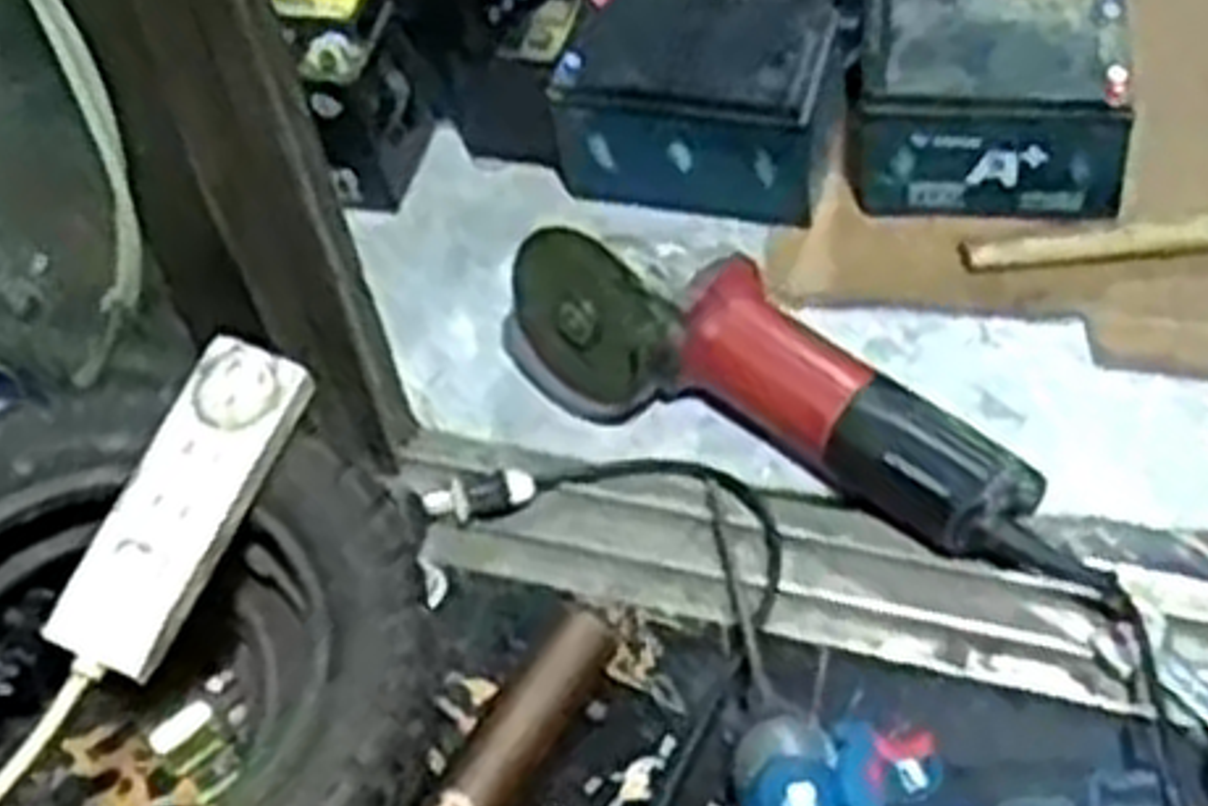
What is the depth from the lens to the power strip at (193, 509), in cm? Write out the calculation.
Edges: (272, 353), (88, 667)
Real span across the view: about 15.2 cm
Apparent span = sqrt((272 - 88)^2 + (667 - 353)^2) = 364 px
Focal length: about 1820 px
Distance = focal length * real span / apparent span = 1820 * 15.2 / 364 = 76.0 cm
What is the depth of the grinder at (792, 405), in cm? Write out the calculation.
Edges: (503, 343), (1111, 578)
Real span across the view: about 33.6 cm
Apparent span = sqrt((1111 - 503)^2 + (578 - 343)^2) = 652 px
Distance = focal length * real span / apparent span = 1820 * 33.6 / 652 = 93.8 cm
